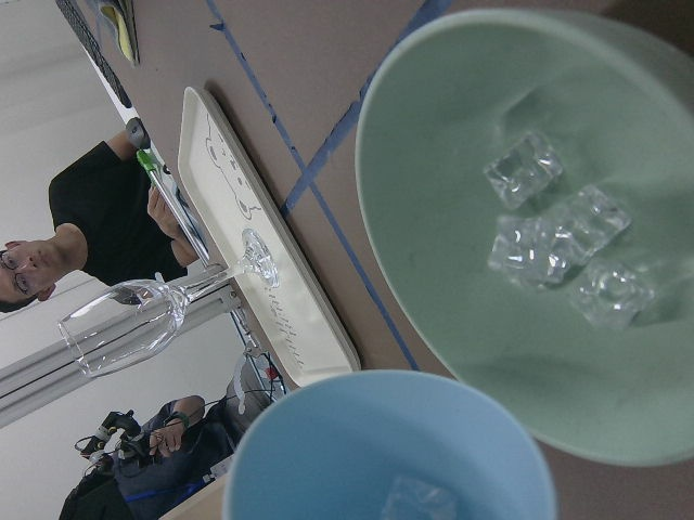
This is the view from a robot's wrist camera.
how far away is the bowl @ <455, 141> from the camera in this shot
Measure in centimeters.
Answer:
Close to 19 cm.
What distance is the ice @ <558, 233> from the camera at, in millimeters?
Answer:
Somewhere near 188 mm.
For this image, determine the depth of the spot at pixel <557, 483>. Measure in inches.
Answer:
About 11 in from the camera.
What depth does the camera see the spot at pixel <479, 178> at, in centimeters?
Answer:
That's 20 cm.
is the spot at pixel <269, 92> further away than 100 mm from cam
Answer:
yes
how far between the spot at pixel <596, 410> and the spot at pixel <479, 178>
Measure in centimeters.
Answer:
The distance is about 9 cm.
